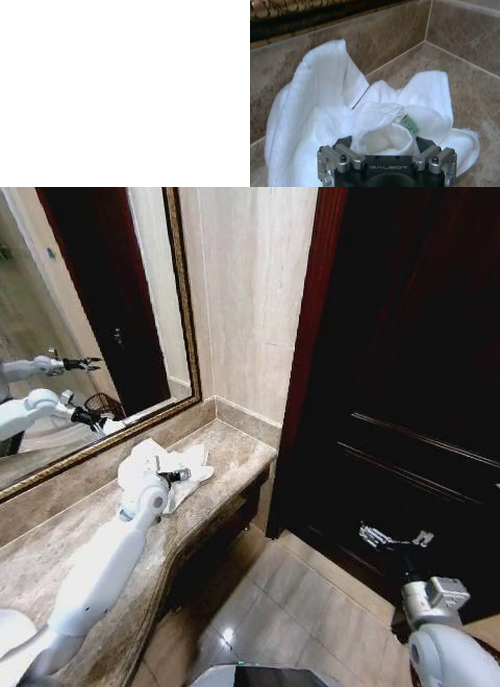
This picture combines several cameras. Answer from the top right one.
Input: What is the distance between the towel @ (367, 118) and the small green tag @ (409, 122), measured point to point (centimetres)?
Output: 6.0 cm
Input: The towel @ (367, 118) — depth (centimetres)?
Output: 19.8 cm
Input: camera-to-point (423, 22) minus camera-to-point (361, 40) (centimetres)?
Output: 16.0 cm
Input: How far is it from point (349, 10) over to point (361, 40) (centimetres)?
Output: 5.9 cm
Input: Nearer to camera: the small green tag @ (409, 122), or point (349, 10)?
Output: The small green tag @ (409, 122)
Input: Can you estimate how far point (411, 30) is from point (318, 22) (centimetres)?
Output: 30.8 cm
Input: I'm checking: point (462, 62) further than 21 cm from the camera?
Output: Yes
